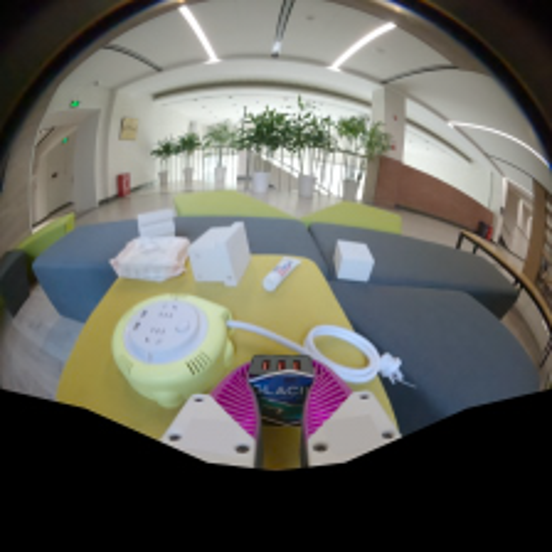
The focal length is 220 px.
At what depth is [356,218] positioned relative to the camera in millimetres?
1087

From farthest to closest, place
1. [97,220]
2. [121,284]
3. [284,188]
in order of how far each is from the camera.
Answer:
[284,188] > [97,220] > [121,284]

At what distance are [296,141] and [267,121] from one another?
63.3 centimetres

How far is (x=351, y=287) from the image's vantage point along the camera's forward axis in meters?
0.457

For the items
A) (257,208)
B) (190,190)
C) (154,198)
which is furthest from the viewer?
(190,190)

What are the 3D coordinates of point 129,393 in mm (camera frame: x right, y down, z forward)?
(-155, 124, 158)

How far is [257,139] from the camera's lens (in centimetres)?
315.8

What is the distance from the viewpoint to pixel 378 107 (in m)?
3.182

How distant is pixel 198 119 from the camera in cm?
509.9

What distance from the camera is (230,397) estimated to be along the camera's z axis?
0.099m

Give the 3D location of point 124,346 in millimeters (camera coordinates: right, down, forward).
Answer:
(-153, 71, 167)

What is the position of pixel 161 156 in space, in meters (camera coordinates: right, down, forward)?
(-3.140, -3.248, 4.583)

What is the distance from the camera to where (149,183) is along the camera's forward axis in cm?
498.3

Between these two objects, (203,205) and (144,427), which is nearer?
(144,427)

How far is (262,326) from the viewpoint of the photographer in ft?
0.902

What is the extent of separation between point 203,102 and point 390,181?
574.9cm

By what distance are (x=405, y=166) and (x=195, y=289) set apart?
521.7 centimetres

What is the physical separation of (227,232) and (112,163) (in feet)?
16.816

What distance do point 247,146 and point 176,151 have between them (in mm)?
2656

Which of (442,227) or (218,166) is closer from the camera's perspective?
(442,227)

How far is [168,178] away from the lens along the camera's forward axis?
521.4cm

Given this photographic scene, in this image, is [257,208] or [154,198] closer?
[257,208]

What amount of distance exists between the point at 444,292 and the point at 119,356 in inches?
27.41
